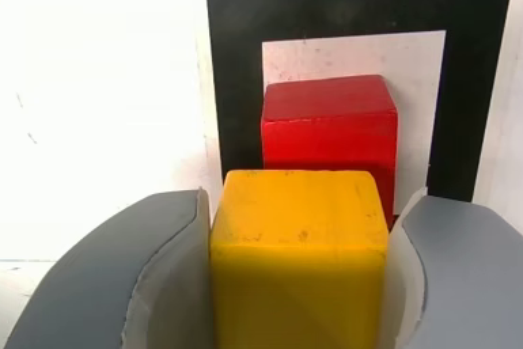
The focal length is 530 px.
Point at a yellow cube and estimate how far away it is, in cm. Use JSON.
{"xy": [299, 238], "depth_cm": 11.5}
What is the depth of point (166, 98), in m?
0.200
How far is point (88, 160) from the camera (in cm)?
21.9
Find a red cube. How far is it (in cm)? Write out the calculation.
Pixel: (336, 122)
Edge pixels: (263, 144), (396, 150)
Size in the image = sqrt((396 - 263)^2 + (150 - 144)^2) = 133 px
Physical size: about 3.8 cm
Distance from the camera = focal length * physical size / size in the image = 530 * 3.8 / 133 = 15.1 cm
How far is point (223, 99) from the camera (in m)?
0.198
